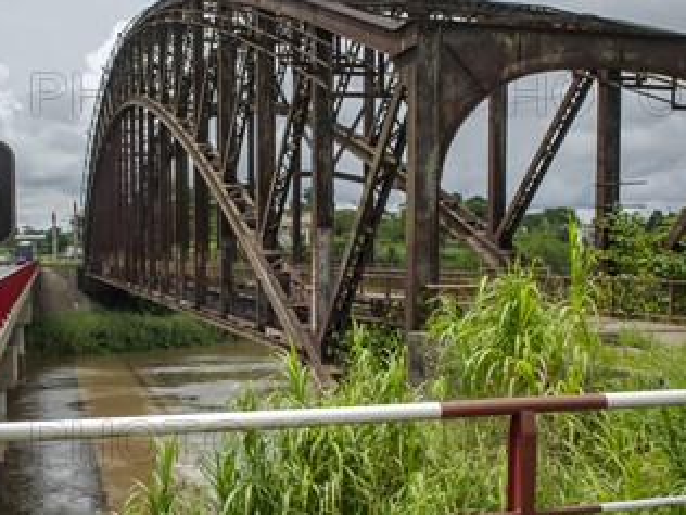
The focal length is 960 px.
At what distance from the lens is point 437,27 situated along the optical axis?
11339 millimetres

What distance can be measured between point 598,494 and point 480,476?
885mm

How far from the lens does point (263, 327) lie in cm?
1675

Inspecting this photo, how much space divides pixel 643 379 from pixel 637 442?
1163 millimetres

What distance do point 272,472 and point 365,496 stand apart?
2.23 ft

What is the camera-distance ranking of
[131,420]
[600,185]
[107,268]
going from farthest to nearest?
1. [107,268]
2. [600,185]
3. [131,420]

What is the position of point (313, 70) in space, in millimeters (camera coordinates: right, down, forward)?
(-451, -2747, 14509)

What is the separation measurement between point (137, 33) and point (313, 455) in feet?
85.4

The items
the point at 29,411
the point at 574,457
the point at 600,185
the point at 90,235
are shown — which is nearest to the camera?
the point at 574,457

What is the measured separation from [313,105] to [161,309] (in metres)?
37.8

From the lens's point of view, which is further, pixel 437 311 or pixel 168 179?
pixel 168 179

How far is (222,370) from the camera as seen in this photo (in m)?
36.3

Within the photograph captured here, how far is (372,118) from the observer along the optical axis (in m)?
21.8

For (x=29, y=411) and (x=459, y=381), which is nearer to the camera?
(x=459, y=381)

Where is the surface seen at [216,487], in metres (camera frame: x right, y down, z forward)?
(-0.83, 1.50, 6.16)

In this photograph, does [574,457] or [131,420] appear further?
[574,457]

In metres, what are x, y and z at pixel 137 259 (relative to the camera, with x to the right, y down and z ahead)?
(-7.61, 0.07, 35.30)

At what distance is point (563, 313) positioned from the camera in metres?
7.69

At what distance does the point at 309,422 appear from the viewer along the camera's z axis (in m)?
3.01

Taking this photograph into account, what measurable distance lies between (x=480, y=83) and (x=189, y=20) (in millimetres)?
12433

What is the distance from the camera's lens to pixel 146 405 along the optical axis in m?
27.1

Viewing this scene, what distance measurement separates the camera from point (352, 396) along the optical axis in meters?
7.97

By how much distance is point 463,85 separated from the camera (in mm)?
11419
